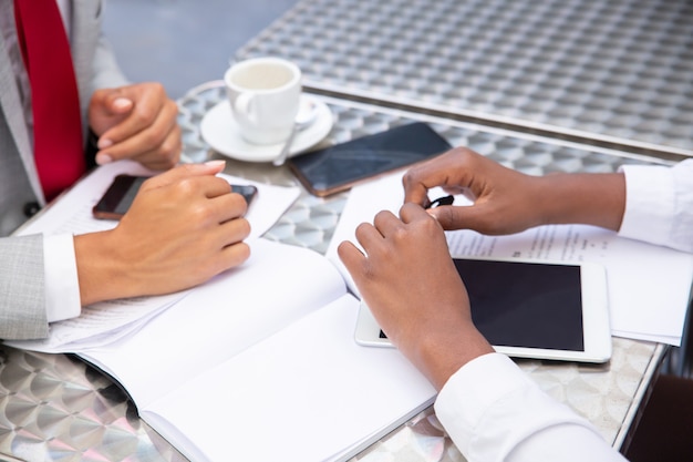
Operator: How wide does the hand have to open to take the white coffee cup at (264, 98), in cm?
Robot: 8 centimeters.
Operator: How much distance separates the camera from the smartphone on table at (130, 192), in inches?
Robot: 45 inches.
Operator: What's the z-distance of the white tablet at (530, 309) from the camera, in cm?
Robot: 99 centimeters.
